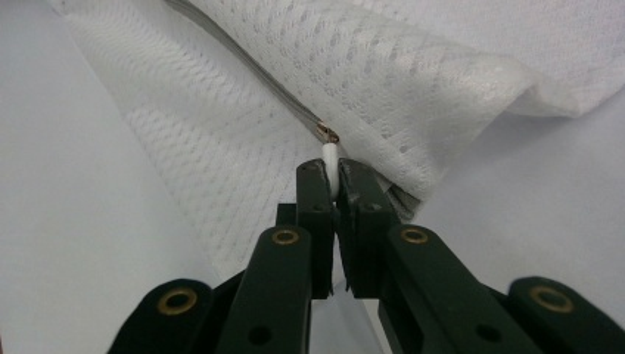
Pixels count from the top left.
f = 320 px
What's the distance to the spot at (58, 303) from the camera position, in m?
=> 0.144
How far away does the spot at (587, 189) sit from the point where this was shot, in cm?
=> 11.6
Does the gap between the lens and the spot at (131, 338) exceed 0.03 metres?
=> Yes
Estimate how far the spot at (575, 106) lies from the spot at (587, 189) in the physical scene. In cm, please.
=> 3.2
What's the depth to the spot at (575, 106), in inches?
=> 4.8
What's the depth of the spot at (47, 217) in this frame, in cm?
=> 16.4
